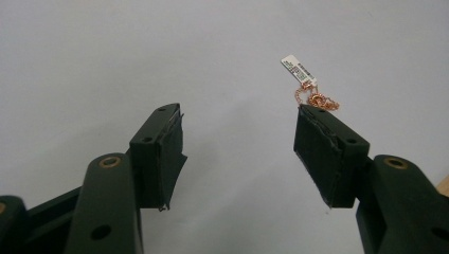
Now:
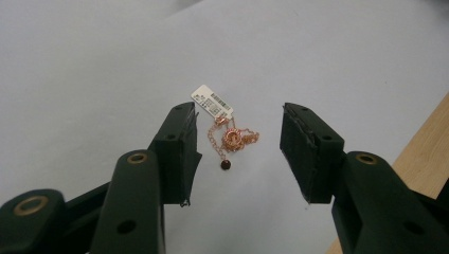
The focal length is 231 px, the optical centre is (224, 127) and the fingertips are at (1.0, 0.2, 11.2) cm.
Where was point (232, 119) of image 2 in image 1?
[316, 87]
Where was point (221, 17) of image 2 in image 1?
[307, 6]
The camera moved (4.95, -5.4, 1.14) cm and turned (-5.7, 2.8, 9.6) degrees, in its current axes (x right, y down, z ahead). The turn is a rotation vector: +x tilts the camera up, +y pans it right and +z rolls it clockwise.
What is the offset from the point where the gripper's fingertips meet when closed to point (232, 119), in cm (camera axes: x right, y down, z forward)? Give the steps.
In image 1: (316, 87)
Lens distortion: small
Corrected for the turn = (316, 87) rotated by (5.7, -2.8, -9.6) degrees = (295, 50)
Shift in y = 50 − 119 = -69 px
Pixels from centre = 50 − 127 = -77 px
Depth = (focal length × move down − pixels from centre × move ahead) ÷ shift = (231 × (-5.4) − (-77) × 1.14) ÷ (-69) = (-1247.4 − (-87.78)) ÷ (-69) = -1159.62 ÷ (-69) = 16.8 cm
Right of the camera = (x − centre x) × depth ÷ focal length = (232 − 224) × 16.8 ÷ 231 = 0.6 cm
Down from the camera = (y − centre y) × depth ÷ focal length = (119 − 127) × 16.8 ÷ 231 = -0.6 cm
Offset = (right, down, depth) − fingertips = (0.6, -0.6, 16.8) − (1.0, 0.2, 11.2) = (-0.4, -0.8, 5.6) cm
Would closing now pinch that exact spot? no
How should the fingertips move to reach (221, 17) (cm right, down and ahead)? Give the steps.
In image 1: (307, 6)
Lens distortion: small
Corrected for the turn = (307, 6) rotated by (5.7, -2.8, -9.6) degrees = (275, -35)
Shift in x = 275 − 221 = 54 px
Pixels from centre = 275 − 224 = 51 px
Depth = (focal length × move right − pixels from centre × move ahead) ÷ shift = (231 × 4.95 − 51 × 1.14) ÷ 54 = (1143.45 − 58.14) ÷ 54 = 1085.31 ÷ 54 = 20.1 cm
Right of the camera = (x − centre x) × depth ÷ focal length = (221 − 224) × 20.1 ÷ 231 = -0.3 cm
Down from the camera = (y − centre y) × depth ÷ focal length = (17 − 127) × 20.1 ÷ 231 = -9.6 cm
Offset = (right, down, depth) − fingertips = (-0.3, -9.6, 20.1) − (1.0, 0.2, 11.2) = (-1.3, -9.8, 8.9) cm
Would closing now pinch that exact spot? no
